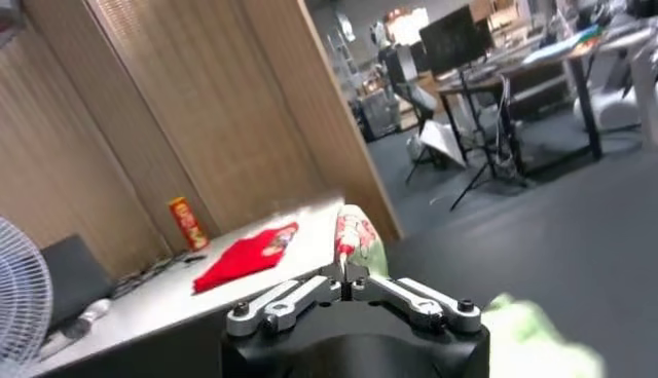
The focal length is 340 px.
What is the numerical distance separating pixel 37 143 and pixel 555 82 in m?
4.201

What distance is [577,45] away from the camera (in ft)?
5.150

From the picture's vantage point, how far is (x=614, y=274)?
0.363 m

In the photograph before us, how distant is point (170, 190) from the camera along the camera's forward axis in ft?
5.109

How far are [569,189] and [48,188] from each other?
1.788 m

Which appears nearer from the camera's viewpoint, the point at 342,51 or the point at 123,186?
the point at 123,186

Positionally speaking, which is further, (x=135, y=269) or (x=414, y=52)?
(x=414, y=52)

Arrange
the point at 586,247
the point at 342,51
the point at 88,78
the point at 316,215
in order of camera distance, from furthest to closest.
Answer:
1. the point at 342,51
2. the point at 88,78
3. the point at 316,215
4. the point at 586,247

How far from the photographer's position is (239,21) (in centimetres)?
128.4

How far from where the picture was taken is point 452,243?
21.69 inches

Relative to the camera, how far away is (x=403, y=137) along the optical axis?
18.130ft

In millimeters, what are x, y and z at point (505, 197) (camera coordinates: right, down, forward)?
(1177, 51, 2248)

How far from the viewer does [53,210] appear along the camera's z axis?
4.559 feet

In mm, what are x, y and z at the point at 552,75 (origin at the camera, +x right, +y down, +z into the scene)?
(2320, -1190, 3475)

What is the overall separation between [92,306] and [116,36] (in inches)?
37.54

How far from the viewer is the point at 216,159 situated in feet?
4.545

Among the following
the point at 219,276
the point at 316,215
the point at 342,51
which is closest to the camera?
the point at 219,276

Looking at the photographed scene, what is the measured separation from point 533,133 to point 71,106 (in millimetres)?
3478

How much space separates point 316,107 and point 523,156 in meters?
2.289

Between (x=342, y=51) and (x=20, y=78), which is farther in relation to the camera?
(x=342, y=51)

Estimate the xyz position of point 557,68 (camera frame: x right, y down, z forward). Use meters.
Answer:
(2.346, -1.250, 3.434)

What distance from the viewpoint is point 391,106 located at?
5.882m

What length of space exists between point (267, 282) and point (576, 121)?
10.803 feet
